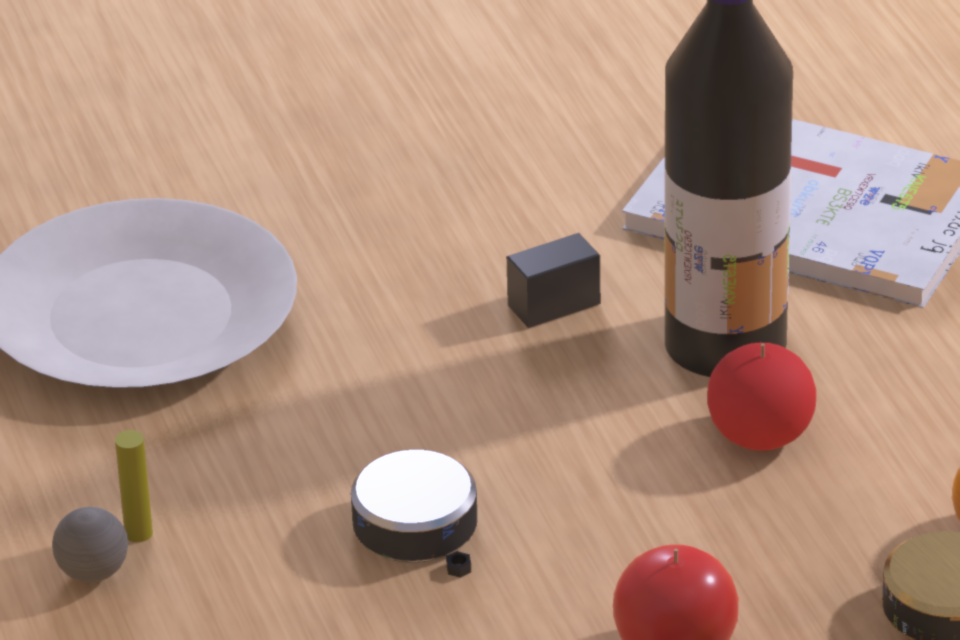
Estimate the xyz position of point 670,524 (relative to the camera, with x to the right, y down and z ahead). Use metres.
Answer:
(0.129, 0.139, 2.776)

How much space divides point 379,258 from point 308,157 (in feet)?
0.477

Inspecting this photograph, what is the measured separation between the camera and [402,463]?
9.123ft

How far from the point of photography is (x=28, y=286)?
299.4 cm

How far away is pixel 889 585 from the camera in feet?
8.764

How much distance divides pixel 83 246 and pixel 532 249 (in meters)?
0.340

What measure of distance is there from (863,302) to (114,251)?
0.554 meters

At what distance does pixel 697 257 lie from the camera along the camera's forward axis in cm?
284.7

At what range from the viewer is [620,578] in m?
2.646

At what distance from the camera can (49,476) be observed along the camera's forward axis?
9.302 feet

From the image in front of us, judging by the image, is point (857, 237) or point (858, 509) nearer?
point (858, 509)

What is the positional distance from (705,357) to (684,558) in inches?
11.62

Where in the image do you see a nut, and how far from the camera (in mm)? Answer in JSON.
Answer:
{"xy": [458, 559], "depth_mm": 2746}

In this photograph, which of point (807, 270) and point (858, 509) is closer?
point (858, 509)

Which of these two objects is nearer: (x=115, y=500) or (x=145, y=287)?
(x=115, y=500)

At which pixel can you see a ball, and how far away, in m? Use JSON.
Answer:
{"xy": [89, 544], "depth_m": 2.711}

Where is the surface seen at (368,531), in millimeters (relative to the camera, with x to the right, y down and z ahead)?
(-75, 142, 2746)

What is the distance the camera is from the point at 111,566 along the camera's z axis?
272.1cm

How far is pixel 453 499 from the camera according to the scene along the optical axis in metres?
2.749
